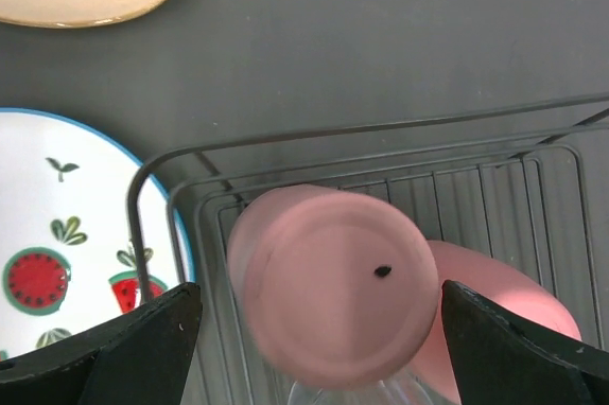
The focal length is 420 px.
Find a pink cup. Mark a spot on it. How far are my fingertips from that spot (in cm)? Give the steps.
Where the fingertips would meet: at (318, 292), depth ≈ 14.9 cm
Pink cup: at (333, 269), depth ≈ 12.1 cm
Forward = object depth − fingertip depth = 12.1 − 14.9 = -2.8 cm
Right of the fingertips ≈ 0.4 cm
Down from the fingertips ≈ -1.0 cm
Distance = √(forward² + right² + down²) = √((-2.8)² + 0.4² + (-1.0)²) = 3.0 cm
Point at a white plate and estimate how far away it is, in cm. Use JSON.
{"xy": [50, 179], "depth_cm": 24.9}
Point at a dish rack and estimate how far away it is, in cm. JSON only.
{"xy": [512, 190], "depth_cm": 28.8}
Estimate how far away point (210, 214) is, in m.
0.267
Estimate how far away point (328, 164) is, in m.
0.275
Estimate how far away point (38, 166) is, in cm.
24.8
